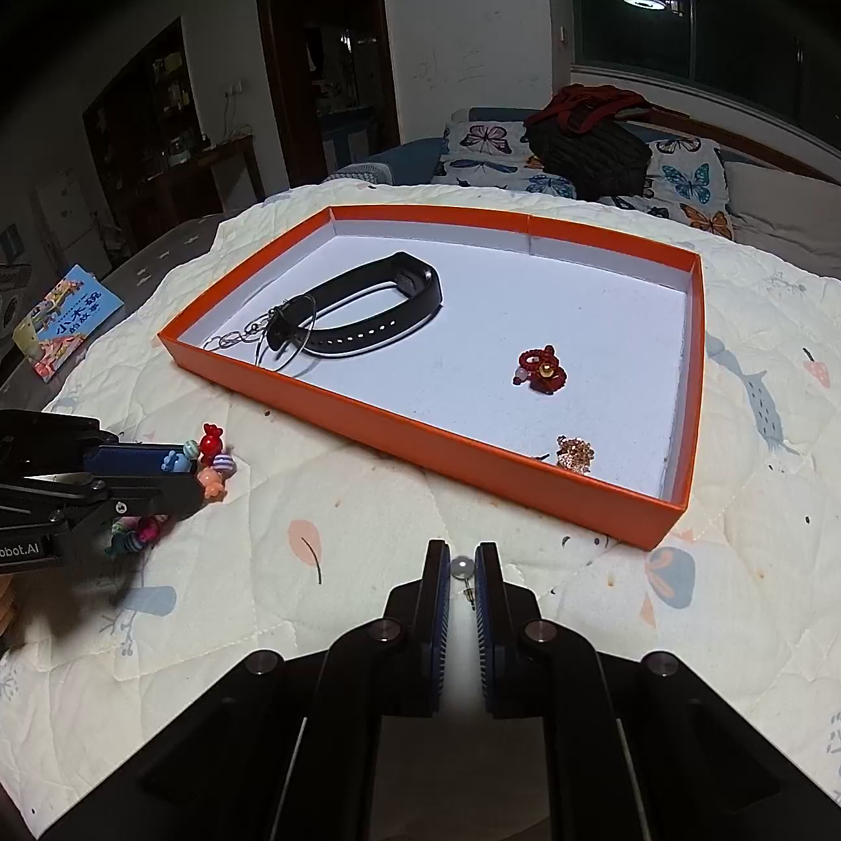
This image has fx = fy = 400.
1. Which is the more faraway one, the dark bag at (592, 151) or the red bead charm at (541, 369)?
My answer is the dark bag.
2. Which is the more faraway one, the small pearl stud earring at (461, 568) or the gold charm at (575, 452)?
My answer is the gold charm.
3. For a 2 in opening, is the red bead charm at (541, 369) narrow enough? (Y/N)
Y
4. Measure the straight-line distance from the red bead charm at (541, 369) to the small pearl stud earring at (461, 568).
~8.8 cm
